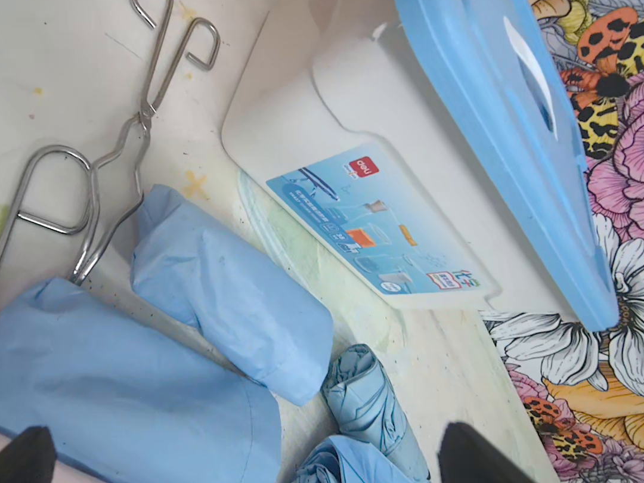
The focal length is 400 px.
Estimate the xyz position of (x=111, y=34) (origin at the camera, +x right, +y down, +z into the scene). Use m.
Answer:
(-0.140, -0.129, 0.241)

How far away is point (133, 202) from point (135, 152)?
0.03 metres

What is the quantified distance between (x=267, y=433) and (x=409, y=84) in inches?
7.65

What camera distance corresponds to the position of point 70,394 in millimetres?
156

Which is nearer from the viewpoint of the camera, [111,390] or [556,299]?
[111,390]

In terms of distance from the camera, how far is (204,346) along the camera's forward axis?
0.26 m

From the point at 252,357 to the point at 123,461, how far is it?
0.309ft

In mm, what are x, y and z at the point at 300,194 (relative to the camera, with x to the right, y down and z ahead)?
(-19, -35, 311)

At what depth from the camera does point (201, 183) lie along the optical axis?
0.28 m

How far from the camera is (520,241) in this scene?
0.30 metres

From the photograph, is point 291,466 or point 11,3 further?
point 291,466

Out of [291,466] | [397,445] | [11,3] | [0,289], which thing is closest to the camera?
[0,289]

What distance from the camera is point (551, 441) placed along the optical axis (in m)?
0.82

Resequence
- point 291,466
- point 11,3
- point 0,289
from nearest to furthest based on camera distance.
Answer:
point 0,289
point 11,3
point 291,466

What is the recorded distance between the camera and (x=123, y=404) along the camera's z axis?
0.17m

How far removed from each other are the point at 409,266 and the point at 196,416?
0.724 ft

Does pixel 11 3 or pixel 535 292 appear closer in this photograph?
pixel 11 3

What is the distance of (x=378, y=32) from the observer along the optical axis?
0.20 meters

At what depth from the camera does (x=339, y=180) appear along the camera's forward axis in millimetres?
288

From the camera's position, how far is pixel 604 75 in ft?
1.61

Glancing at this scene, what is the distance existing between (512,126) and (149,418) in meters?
0.22

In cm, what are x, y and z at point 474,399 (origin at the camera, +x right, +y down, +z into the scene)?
(19.7, 19.7, 59.2)

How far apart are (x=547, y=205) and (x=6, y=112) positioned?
30.0 cm
